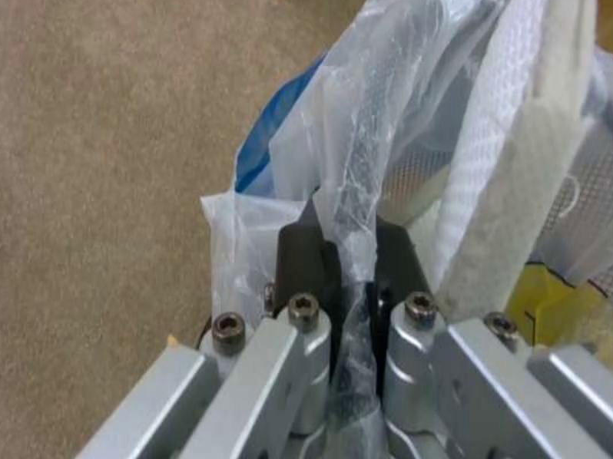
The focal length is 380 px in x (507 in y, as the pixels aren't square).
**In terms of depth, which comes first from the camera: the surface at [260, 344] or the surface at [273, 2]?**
surface at [260, 344]

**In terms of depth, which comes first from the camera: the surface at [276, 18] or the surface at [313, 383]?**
surface at [313, 383]

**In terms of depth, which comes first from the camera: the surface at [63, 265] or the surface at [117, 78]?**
surface at [63, 265]

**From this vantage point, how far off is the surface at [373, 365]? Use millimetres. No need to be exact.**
104

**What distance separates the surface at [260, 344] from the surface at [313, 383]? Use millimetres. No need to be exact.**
18

